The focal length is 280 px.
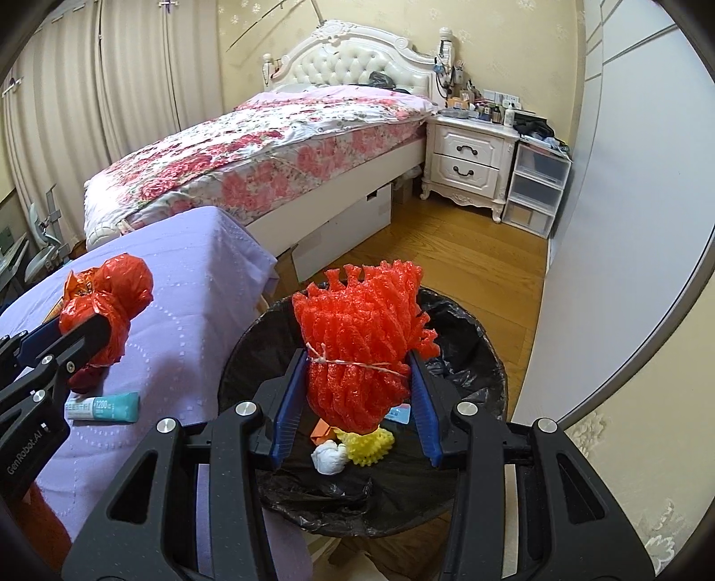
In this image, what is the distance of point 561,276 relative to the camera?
80.9cm

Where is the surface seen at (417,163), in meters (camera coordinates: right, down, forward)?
(0.353, -0.754, 1.517)

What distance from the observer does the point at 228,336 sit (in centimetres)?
24.8

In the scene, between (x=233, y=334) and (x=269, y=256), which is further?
(x=269, y=256)

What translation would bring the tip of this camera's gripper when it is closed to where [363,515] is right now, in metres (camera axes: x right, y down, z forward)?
(0.002, 0.131, 0.023)

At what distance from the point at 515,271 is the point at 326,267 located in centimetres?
90.3

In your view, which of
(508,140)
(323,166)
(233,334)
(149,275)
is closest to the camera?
(149,275)

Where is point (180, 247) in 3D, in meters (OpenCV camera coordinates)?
(-0.213, -0.049, 0.278)

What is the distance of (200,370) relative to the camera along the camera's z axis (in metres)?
0.168

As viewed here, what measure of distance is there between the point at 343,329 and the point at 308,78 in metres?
2.606

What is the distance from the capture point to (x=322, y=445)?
0.277 m

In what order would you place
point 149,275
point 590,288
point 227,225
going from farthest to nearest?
point 590,288 → point 227,225 → point 149,275

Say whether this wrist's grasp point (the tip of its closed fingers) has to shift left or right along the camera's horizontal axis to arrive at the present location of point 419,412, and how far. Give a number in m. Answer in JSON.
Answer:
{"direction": "right", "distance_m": 0.020}

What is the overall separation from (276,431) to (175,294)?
21.1 cm

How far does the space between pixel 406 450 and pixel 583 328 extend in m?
0.479

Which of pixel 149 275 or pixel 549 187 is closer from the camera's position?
pixel 149 275

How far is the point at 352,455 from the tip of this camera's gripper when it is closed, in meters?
0.193

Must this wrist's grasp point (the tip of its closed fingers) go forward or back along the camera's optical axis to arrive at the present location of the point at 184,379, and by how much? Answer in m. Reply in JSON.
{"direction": "forward", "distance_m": 0.025}

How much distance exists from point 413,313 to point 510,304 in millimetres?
1105

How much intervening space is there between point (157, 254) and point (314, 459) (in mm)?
309

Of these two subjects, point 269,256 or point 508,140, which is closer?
point 269,256

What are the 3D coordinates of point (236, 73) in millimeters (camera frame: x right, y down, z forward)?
(-1426, -2507, 2249)

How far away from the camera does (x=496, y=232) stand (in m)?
1.419

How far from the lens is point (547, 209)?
1.274m

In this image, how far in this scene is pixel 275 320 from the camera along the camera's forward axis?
0.299 m

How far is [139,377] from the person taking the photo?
0.151 metres

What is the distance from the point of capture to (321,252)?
116.5cm
